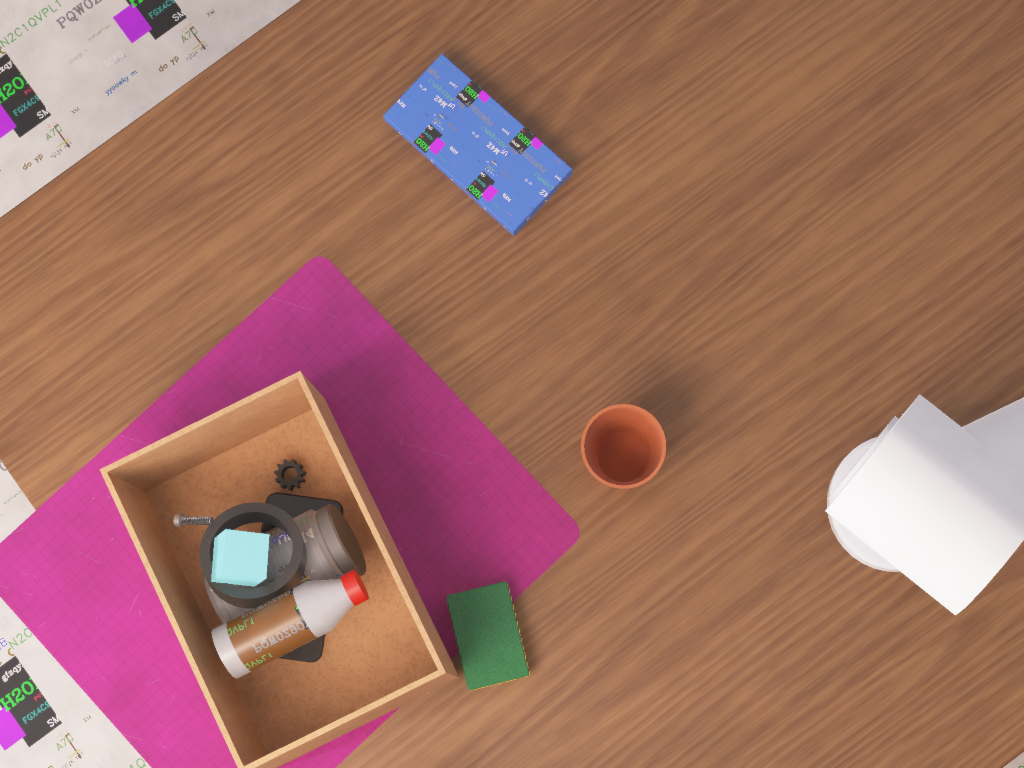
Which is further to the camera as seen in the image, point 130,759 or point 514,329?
point 130,759

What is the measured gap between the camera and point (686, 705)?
216.6cm

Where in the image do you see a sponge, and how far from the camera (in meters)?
[487,635], 2.160 meters

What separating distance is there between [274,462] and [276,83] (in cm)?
37.9

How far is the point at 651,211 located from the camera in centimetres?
223.9

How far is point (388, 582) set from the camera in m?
2.19

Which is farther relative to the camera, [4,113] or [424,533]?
[4,113]

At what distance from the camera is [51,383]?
88.25 inches

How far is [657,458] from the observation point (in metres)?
2.14

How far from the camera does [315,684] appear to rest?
2.18 meters

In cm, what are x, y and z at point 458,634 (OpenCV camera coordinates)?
(-5.0, 23.6, 216.1)

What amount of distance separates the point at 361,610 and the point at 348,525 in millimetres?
85

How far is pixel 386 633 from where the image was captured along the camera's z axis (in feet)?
7.17

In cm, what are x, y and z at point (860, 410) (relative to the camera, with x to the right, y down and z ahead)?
(33.5, 2.5, 220.0)

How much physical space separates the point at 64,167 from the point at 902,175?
1198 mm

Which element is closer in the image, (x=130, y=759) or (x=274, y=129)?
(x=274, y=129)

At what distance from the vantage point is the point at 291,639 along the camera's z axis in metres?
2.05

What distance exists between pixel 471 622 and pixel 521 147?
18.24 inches

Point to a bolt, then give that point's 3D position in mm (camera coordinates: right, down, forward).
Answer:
(191,520), at (-294, 125, 2099)
